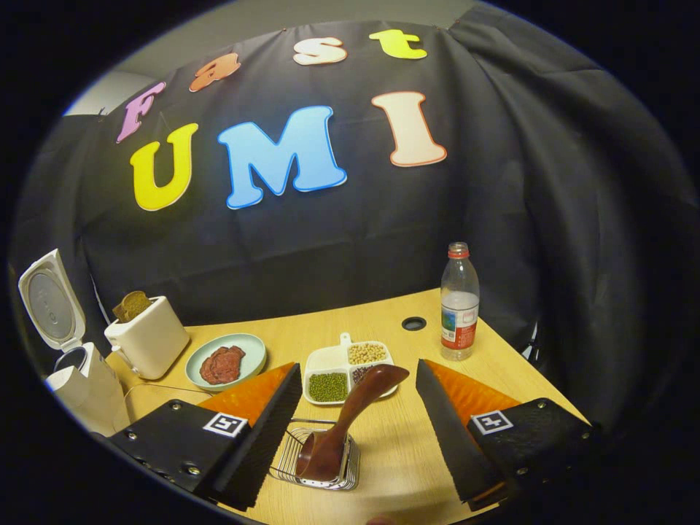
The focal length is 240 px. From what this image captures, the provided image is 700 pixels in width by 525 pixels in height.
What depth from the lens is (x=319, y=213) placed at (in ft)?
1.971

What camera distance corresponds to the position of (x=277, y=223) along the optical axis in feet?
1.976

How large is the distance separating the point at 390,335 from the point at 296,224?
39.2 centimetres

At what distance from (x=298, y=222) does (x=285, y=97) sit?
1.476ft

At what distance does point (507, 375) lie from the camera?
269 mm

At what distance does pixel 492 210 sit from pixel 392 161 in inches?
12.39

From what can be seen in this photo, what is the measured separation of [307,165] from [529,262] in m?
0.677

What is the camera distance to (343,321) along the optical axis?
1.846 ft

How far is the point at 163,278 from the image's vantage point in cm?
60.0

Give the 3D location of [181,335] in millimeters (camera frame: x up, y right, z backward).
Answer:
(-224, -470, -497)

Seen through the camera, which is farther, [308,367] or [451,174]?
[451,174]

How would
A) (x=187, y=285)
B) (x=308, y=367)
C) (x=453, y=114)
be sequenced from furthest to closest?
1. (x=187, y=285)
2. (x=453, y=114)
3. (x=308, y=367)

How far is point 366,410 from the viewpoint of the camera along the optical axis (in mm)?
282

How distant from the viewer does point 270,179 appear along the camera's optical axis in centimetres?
57.3

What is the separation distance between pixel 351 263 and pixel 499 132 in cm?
60.9

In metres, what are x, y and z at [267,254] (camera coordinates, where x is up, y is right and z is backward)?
(0.024, -0.229, -0.622)

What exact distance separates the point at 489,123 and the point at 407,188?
34.6cm

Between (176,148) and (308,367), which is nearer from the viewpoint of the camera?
(308,367)

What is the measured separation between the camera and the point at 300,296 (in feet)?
2.156

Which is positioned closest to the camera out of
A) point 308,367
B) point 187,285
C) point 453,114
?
point 308,367

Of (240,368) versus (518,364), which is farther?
(240,368)

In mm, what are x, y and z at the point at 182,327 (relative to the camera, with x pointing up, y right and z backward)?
(-205, -474, -515)

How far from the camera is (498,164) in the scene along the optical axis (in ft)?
1.617
